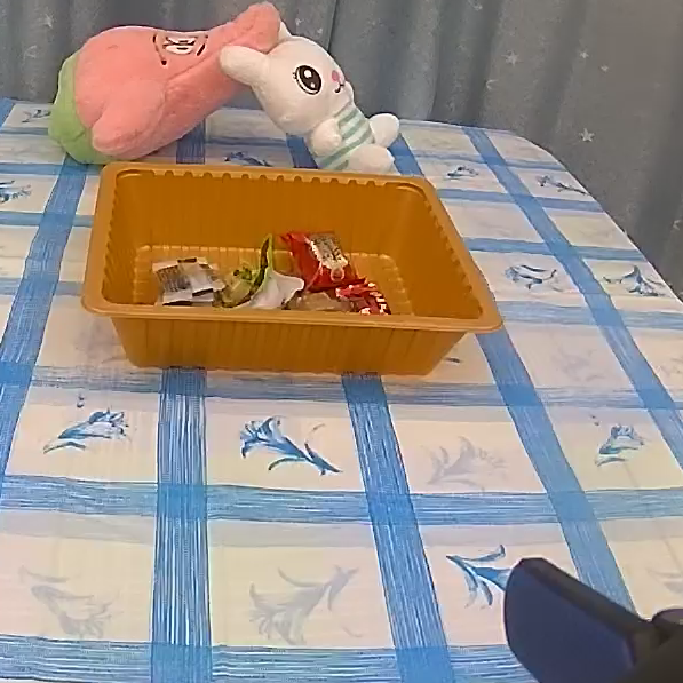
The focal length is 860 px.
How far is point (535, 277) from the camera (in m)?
0.711
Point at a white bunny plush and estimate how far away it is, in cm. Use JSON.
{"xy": [296, 80], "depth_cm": 75.4}
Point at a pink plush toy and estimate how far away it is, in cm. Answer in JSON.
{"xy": [137, 85], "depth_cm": 76.1}
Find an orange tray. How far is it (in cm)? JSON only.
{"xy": [392, 224], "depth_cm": 69.2}
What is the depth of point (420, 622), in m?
0.409
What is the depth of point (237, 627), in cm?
40.1
